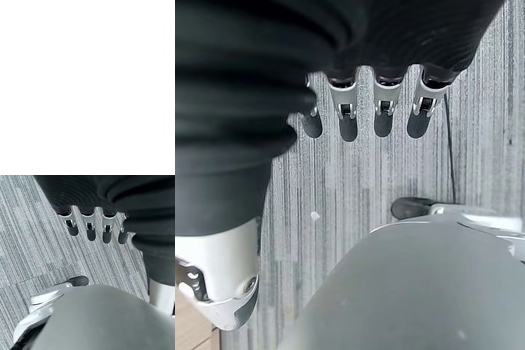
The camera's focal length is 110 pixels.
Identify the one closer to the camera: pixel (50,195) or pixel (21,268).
Pixel (50,195)

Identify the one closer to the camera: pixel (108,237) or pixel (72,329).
Pixel (72,329)

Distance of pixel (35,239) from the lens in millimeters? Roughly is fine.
622 mm

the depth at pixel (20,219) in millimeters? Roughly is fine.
625 mm

